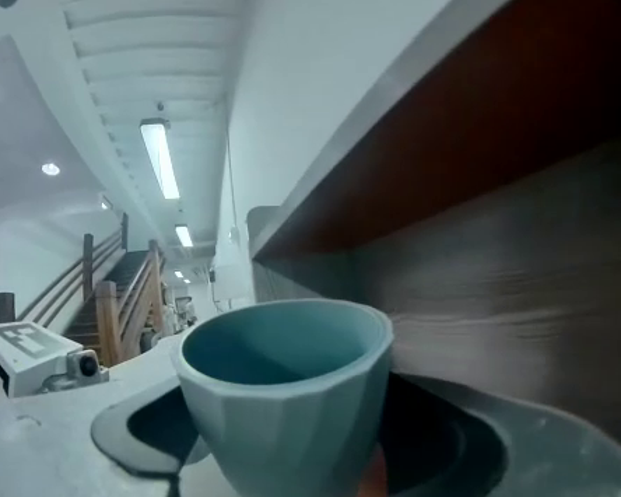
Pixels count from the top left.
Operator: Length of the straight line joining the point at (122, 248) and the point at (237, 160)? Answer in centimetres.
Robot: about 539.1 cm
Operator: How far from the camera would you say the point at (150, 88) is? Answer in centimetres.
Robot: about 118.5 cm
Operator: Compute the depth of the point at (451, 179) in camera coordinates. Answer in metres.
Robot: about 0.104 m
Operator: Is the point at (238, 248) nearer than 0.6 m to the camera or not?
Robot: no
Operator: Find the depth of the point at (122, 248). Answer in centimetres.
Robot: about 425.0 cm
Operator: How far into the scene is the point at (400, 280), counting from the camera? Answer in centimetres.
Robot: about 20.8 cm
